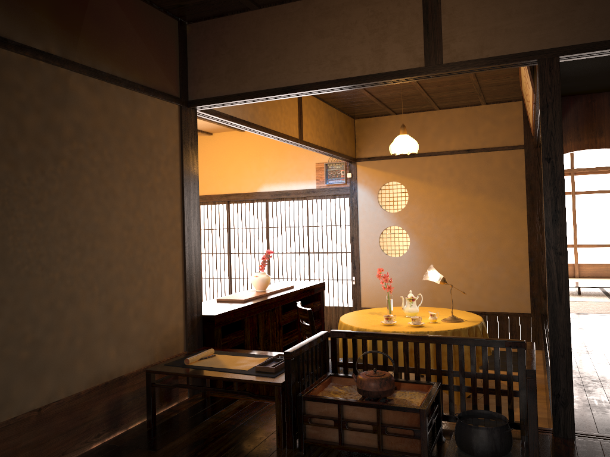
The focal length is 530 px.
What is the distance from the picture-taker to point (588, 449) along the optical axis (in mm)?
2607

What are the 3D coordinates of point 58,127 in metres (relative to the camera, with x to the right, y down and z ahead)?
(-1.26, -0.44, 2.69)

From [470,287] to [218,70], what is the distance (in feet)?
14.8

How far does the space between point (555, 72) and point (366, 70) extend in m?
1.04

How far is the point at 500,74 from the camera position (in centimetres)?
531

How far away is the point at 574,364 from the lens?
162 inches

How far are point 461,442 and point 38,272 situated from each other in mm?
2185

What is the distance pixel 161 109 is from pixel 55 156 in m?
0.93

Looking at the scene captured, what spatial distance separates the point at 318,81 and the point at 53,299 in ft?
6.45

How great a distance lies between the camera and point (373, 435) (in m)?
2.51

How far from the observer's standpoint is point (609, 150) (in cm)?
1360

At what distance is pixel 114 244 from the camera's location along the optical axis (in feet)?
9.93

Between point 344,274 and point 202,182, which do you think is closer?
point 202,182

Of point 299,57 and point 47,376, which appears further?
point 299,57

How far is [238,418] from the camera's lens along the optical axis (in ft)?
10.4

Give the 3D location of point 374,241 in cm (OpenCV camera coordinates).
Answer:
(95, 39, 717)

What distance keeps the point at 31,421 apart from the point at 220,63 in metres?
2.41

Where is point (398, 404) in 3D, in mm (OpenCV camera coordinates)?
(462, 941, 2597)

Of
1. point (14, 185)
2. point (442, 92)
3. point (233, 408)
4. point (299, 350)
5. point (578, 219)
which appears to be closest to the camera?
point (14, 185)

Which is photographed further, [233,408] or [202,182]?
[202,182]

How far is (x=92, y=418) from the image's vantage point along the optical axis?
2.82 meters

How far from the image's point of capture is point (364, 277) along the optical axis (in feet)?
23.7

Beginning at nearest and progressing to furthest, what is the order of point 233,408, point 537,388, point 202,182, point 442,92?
1. point 233,408
2. point 537,388
3. point 442,92
4. point 202,182
